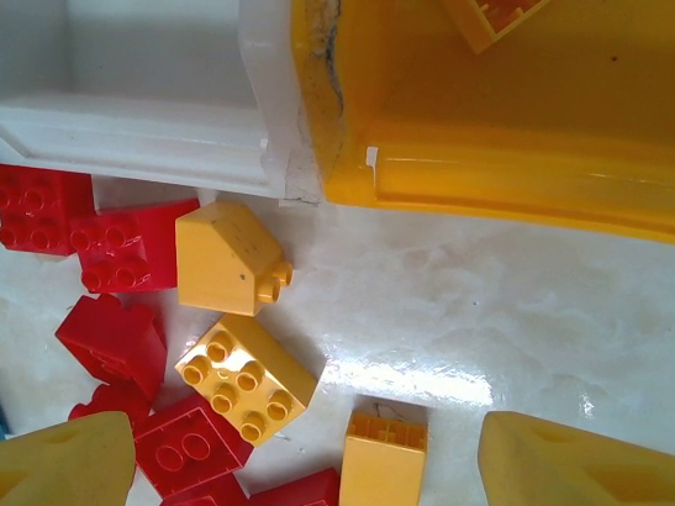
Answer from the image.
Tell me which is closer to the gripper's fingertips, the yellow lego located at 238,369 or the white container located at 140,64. the yellow lego
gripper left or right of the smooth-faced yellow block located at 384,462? left
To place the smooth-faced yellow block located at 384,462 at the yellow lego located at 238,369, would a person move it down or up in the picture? up
